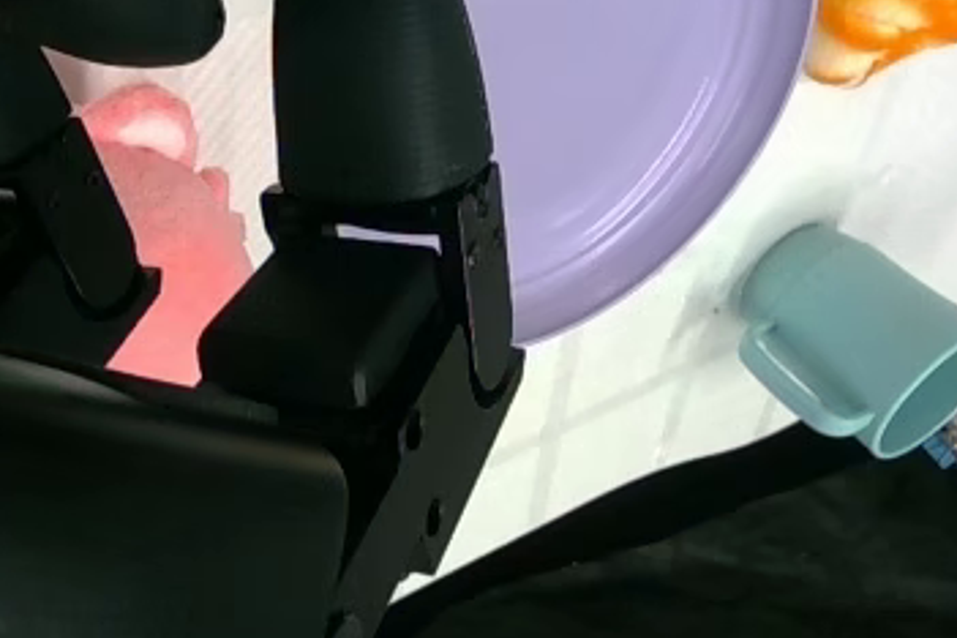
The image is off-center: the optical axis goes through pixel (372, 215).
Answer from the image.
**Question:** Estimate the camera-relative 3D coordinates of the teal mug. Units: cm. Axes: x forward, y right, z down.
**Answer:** (48.5, 21.7, 5.7)

